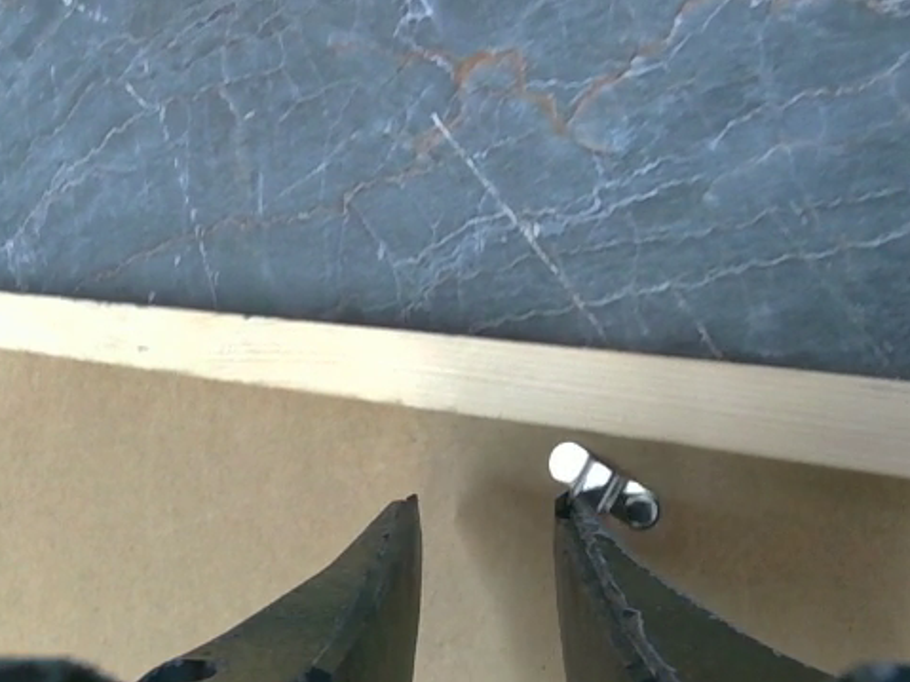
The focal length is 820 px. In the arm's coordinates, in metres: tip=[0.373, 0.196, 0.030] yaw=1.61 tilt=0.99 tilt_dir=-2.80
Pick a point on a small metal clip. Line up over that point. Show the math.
Small metal clip: pixel (580, 470)
Where the gripper would land: (520, 511)
Gap right in the image ≈ 0.013 m
Gap up in the image ≈ 0.008 m
Image right, in the arm's axes = (cos(yaw), sin(yaw)) = (cos(1.61), sin(1.61)) = (-0.039, 0.999)
Image up, in the arm's axes = (-sin(yaw), cos(yaw)) = (-0.999, -0.039)
Move = gap right × image right + gap up × image up = 0.013 × (-0.039, 0.999) + 0.008 × (-0.999, -0.039) = (-0.008, 0.013) m
New position = tip + move = (0.373, 0.196) + (-0.008, 0.013) = (0.365, 0.209) m
Length of the move = √((-0.008)² + 0.013²) = 0.015 m
Lined up to begin with (within 0.02 m)? 0.015 < 0.02, so yes
